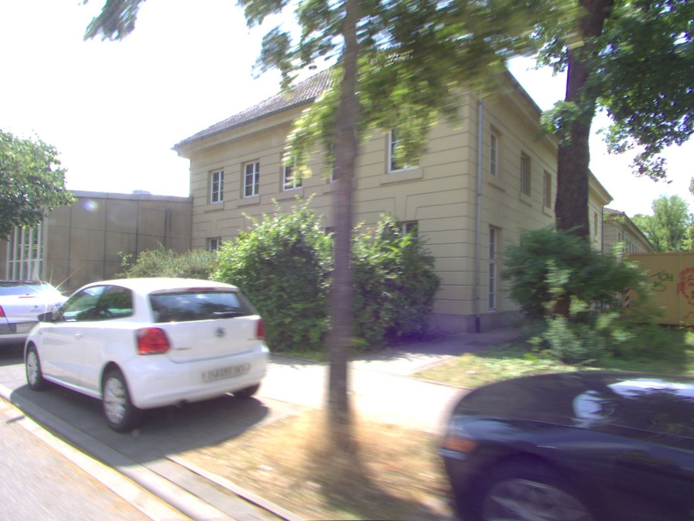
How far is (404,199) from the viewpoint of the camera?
13.6 m

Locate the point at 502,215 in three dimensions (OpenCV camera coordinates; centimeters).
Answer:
(534, -149, 1452)

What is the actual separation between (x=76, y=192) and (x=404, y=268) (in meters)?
14.7

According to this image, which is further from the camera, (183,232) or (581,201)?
(183,232)

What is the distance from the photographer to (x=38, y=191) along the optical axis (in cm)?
1226

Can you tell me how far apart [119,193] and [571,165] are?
58.2 feet

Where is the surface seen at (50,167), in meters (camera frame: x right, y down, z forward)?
(-8.36, -2.51, 12.22)

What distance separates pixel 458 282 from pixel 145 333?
383 inches

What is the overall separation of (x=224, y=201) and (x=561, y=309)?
49.9ft

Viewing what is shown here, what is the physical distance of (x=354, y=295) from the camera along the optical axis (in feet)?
11.8

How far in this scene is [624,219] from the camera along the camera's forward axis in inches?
1334

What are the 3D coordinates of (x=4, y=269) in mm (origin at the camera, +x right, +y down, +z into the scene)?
(-17270, 461, 21825)

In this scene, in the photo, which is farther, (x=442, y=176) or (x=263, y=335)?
(x=442, y=176)

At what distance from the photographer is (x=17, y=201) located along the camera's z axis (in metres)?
12.2

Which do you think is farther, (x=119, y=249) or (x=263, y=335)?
(x=119, y=249)

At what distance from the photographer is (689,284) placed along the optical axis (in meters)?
14.4

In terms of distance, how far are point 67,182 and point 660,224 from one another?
92162 millimetres

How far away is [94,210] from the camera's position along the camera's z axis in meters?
18.0

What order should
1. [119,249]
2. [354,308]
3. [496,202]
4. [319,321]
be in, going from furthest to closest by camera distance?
[119,249], [496,202], [319,321], [354,308]

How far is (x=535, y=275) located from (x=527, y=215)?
9.13 m

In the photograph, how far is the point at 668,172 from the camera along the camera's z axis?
1626cm

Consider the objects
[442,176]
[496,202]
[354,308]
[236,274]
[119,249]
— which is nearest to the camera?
[354,308]

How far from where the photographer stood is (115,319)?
4509 millimetres
